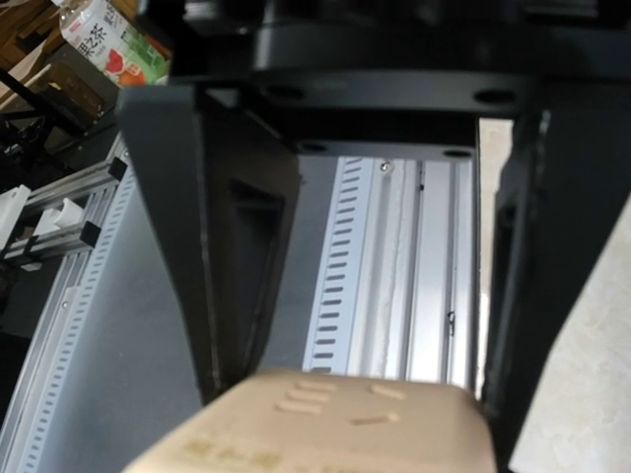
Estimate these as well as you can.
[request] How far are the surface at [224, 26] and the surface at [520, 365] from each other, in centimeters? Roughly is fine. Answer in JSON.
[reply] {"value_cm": 8}
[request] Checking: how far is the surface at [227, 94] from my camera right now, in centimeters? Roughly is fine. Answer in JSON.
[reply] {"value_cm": 10}
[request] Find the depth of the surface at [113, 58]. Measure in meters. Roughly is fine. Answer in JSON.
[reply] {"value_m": 0.78}
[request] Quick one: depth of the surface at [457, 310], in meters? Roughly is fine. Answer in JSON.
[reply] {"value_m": 0.33}
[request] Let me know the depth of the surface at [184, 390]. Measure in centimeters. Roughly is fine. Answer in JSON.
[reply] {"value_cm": 44}
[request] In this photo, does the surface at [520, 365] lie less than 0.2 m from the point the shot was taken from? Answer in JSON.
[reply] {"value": true}
